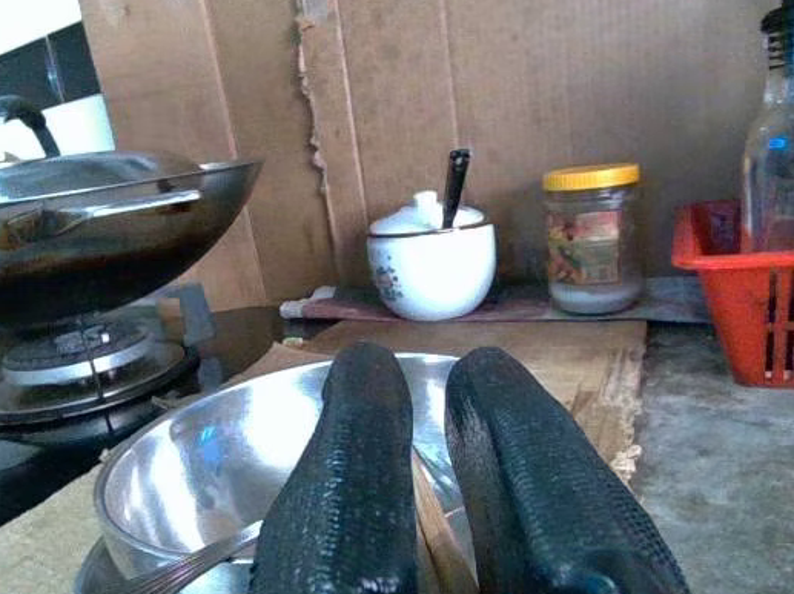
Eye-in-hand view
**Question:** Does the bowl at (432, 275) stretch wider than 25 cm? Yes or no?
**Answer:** No

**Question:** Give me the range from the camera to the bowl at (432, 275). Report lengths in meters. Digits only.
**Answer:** 0.53

